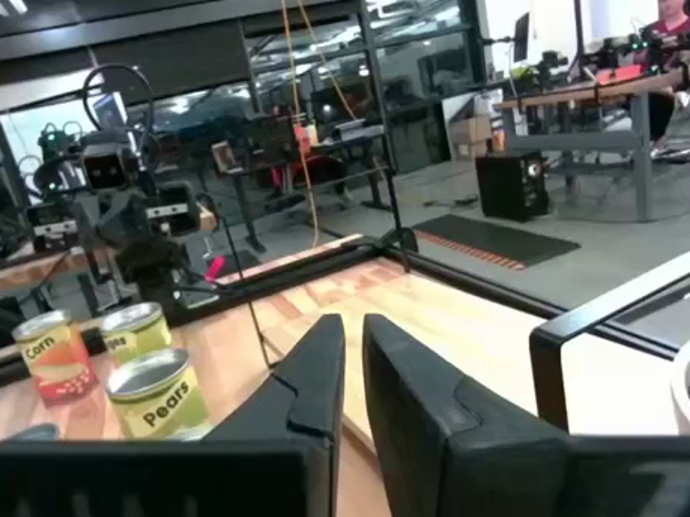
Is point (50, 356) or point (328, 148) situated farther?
point (328, 148)

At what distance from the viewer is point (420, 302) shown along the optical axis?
0.52m

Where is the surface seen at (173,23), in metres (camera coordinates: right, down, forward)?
(-1.613, -2.210, 4.477)

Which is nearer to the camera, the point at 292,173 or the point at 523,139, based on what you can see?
the point at 523,139

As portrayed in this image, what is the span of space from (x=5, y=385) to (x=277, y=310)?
1.312 feet

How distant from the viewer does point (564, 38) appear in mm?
4065

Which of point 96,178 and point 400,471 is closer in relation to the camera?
point 400,471

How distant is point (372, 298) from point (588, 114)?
374.4 cm

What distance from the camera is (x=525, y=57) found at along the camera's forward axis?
161.46 inches

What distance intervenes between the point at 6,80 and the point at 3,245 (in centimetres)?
316.2

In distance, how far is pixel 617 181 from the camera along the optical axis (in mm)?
3614

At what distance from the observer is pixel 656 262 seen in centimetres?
251.8

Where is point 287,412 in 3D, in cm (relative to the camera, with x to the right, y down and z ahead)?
(-0.8, 2.0, 6.4)

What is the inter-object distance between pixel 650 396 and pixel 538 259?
2713 millimetres

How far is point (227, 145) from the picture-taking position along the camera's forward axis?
14.560 feet

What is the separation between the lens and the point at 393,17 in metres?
5.02

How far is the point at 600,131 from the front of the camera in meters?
3.35

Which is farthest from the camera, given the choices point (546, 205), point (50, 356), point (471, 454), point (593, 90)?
point (546, 205)

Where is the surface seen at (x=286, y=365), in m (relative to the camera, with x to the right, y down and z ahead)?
(-0.010, 0.017, 0.079)

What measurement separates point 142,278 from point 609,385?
588 millimetres

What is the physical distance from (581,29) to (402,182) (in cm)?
215.0

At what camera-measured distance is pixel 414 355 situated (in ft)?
0.28

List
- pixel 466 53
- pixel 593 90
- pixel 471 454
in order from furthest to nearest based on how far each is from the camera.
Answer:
pixel 466 53 > pixel 593 90 > pixel 471 454
